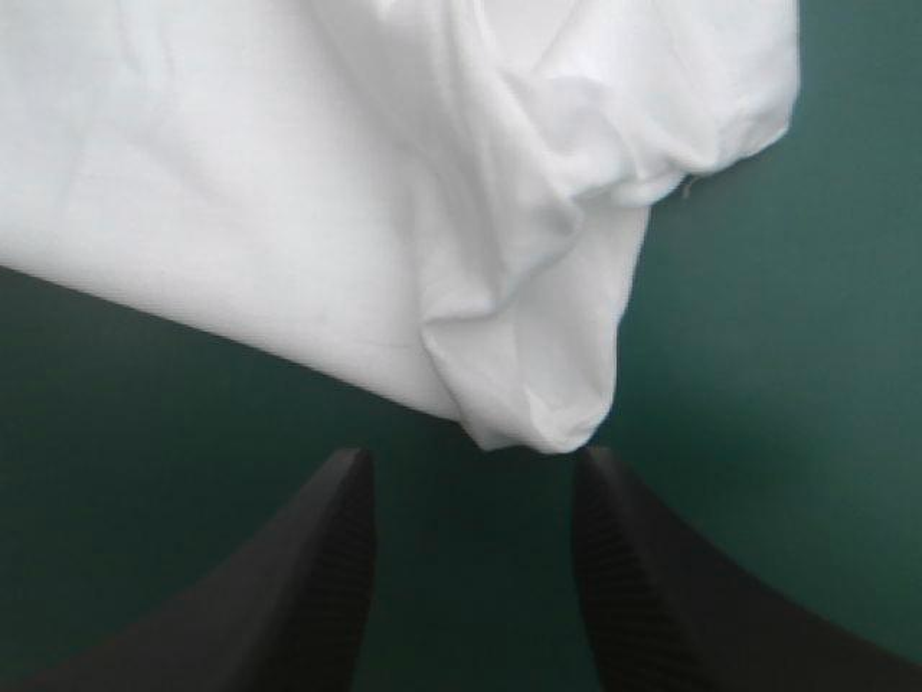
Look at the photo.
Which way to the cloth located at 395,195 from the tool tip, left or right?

Left, as far as I can tell.

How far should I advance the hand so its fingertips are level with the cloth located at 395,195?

It's 4.5 cm.

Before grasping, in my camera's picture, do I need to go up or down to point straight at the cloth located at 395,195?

Up, in its own frame.

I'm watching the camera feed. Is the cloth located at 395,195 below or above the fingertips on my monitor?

In the 2D image, the cloth located at 395,195 is above the fingertips.

